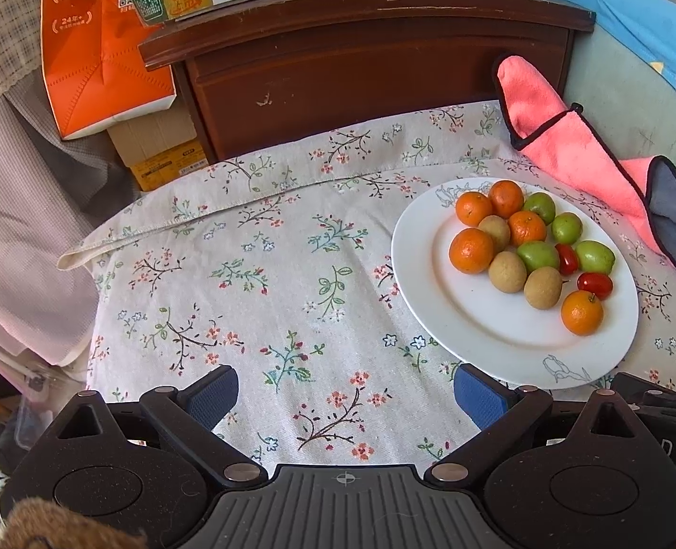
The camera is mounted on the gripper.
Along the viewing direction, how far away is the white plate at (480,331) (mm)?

approximately 212 millimeters

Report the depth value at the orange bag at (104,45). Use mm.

approximately 290 millimeters

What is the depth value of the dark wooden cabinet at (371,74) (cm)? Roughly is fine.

approximately 31 centimeters

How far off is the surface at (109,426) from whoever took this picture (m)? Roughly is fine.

approximately 0.07 meters

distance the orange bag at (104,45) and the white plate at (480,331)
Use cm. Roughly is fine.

approximately 49 centimeters

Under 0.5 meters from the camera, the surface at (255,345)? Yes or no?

yes

